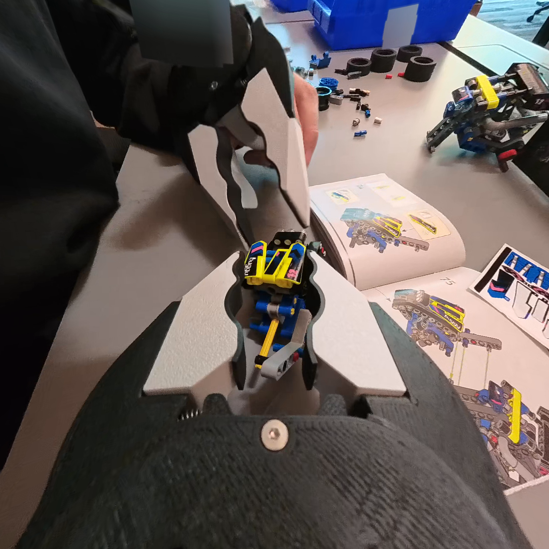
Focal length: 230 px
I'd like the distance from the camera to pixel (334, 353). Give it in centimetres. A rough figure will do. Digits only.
7
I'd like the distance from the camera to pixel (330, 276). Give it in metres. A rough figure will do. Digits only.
0.11
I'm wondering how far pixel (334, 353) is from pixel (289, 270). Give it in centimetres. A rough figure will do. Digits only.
7
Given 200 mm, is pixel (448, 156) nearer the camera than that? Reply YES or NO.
NO
